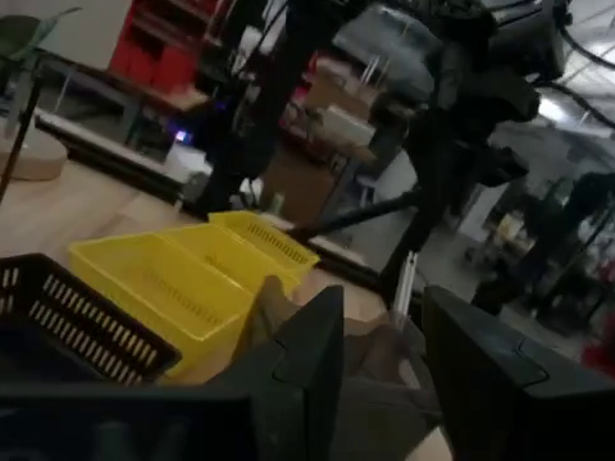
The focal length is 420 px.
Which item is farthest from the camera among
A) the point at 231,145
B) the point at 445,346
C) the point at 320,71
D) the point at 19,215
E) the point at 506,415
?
the point at 320,71

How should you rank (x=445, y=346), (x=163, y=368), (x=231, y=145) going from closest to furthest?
(x=445, y=346) < (x=163, y=368) < (x=231, y=145)

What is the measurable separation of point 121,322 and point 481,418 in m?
0.34

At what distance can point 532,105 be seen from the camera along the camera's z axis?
417 millimetres

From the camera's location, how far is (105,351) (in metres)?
0.36

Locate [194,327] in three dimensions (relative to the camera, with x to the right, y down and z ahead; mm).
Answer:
(-123, 107, 469)

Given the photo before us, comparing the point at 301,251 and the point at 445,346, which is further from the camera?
the point at 301,251

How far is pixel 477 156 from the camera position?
41.7 centimetres

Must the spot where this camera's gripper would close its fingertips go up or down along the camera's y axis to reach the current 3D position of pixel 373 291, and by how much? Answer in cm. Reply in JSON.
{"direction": "down", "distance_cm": 10.0}

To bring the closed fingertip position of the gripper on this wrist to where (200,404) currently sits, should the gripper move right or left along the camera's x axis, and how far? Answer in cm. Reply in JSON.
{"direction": "left", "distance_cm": 3.0}

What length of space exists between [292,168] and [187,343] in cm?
235.9

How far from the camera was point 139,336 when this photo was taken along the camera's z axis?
356 millimetres

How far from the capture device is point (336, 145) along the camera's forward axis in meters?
2.42

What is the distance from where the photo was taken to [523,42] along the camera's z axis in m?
0.41

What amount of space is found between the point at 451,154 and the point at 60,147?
0.56 meters

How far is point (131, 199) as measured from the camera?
27.32 inches

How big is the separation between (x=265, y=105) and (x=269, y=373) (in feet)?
2.19

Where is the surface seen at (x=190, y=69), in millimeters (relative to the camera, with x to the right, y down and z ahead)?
(-598, -830, 2212)

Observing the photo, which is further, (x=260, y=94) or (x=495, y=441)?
(x=260, y=94)

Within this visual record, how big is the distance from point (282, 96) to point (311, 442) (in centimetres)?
66.8

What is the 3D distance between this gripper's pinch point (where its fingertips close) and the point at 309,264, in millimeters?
484

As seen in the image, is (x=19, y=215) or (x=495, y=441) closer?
(x=495, y=441)

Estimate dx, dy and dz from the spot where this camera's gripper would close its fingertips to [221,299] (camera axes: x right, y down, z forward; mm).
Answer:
(-117, 57, 368)

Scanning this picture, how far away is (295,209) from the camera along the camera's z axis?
106.39 inches

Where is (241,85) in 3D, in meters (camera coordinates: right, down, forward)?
(-0.396, -0.890, 2.596)

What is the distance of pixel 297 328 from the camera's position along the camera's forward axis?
0.254 ft
